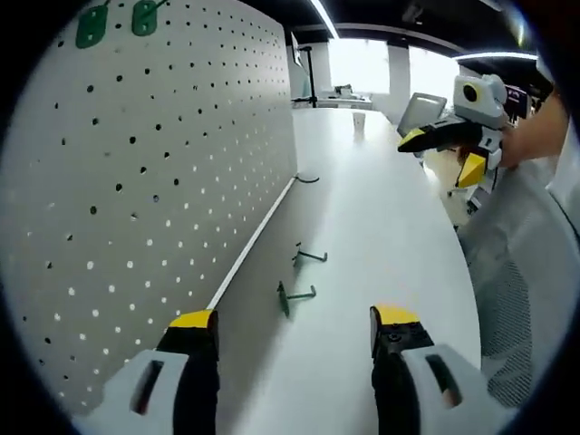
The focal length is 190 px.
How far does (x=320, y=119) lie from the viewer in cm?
110.1

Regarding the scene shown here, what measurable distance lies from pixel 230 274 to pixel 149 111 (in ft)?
0.708

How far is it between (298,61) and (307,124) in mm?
1290

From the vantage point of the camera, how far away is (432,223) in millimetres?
289

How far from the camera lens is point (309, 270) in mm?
248

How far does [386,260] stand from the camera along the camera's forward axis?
245mm

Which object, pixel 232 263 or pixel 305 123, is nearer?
pixel 232 263

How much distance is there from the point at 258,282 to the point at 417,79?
20.713 ft

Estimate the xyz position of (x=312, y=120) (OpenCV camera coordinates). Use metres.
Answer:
(0.125, -0.640, 1.086)

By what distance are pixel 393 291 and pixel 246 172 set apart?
24.9cm

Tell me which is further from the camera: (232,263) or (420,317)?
(232,263)

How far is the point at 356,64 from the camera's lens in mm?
3710

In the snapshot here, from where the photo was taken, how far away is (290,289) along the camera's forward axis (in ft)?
0.748

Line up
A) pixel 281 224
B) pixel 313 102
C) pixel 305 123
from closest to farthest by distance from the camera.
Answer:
pixel 281 224, pixel 305 123, pixel 313 102

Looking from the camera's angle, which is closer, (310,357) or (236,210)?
(310,357)

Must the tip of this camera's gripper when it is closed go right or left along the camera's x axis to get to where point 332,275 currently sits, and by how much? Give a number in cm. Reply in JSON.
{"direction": "right", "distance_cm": 5.4}

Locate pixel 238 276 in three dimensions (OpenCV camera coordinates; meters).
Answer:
(-0.073, 0.075, 0.248)

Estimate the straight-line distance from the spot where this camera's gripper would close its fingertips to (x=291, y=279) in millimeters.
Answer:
117

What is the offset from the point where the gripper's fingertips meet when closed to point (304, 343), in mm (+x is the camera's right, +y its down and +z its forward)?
(16, 77, 49)

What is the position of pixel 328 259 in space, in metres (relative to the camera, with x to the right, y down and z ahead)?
(0.050, 0.053, 0.259)

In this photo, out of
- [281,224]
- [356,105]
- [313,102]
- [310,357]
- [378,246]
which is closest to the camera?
[310,357]

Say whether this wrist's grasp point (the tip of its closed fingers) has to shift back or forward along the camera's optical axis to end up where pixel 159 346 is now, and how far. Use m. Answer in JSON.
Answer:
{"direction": "back", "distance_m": 0.070}

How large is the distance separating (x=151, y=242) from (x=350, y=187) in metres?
0.379

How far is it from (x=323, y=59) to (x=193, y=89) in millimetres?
5723

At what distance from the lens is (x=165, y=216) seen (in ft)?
0.450

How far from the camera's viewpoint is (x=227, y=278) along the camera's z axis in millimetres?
238

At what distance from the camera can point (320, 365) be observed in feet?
0.495
